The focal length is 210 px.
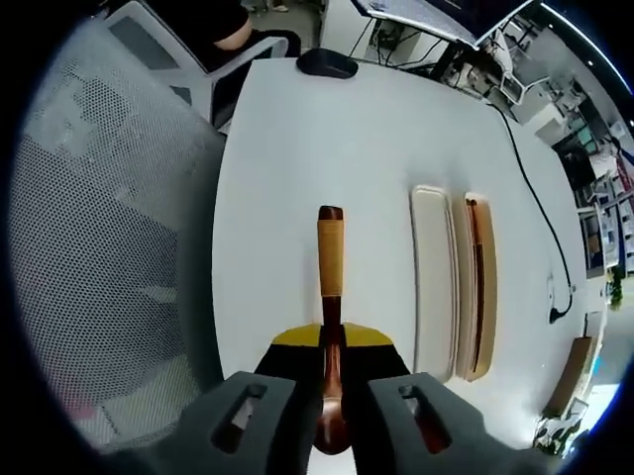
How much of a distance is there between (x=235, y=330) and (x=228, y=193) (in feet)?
0.455

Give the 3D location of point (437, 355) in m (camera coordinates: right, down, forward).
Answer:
(0.128, 0.140, 0.185)

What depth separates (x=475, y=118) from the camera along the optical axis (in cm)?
30.8

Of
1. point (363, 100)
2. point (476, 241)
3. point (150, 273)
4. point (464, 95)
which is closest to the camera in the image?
point (150, 273)

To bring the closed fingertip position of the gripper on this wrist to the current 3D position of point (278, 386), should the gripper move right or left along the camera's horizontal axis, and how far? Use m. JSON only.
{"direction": "left", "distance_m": 0.027}

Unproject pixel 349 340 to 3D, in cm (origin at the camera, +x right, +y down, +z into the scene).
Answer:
(1.1, 5.0, 8.8)

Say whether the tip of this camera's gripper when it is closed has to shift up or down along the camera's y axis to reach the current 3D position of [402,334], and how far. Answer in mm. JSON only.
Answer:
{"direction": "down", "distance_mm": 50}

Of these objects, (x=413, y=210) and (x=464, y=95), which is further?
(x=464, y=95)

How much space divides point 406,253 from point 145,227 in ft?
0.986

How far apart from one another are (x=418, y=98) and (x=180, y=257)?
1.476 ft

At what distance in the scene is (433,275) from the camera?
20.7 cm

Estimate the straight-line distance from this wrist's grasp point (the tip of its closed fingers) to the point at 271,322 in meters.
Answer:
0.083

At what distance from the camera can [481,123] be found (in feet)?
1.016

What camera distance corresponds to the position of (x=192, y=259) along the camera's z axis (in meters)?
0.243

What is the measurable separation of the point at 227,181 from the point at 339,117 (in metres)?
0.164

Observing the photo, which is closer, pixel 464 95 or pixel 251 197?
pixel 251 197

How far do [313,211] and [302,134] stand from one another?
0.102 meters

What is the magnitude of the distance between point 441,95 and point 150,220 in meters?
0.529

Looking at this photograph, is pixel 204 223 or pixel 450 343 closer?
pixel 450 343

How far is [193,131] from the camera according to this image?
0.765 ft

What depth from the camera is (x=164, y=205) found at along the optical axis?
206mm

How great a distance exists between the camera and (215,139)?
0.921 feet

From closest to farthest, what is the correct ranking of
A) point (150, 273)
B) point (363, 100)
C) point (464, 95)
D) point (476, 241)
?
1. point (150, 273)
2. point (476, 241)
3. point (363, 100)
4. point (464, 95)

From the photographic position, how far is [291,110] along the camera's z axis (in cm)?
24.1

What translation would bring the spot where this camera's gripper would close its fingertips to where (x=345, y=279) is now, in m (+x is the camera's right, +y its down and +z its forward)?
(0.008, -0.011, 0.069)

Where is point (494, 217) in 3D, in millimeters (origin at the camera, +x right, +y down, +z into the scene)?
(263, -25, 246)

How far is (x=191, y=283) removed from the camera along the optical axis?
0.765 feet
